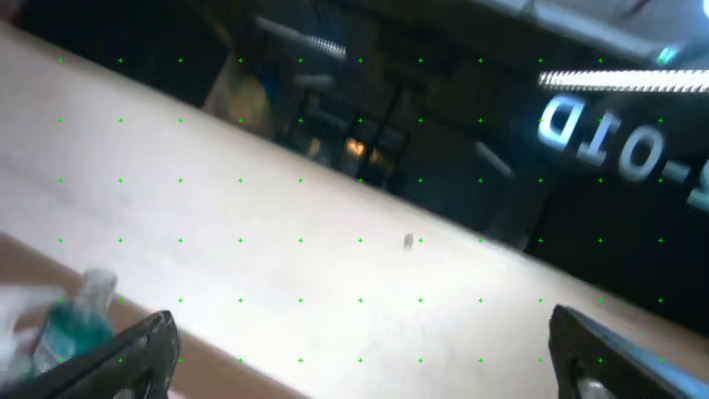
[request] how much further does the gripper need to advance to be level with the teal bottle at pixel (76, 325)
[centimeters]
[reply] about 18.1 centimeters
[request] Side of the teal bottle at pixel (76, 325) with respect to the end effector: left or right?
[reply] left
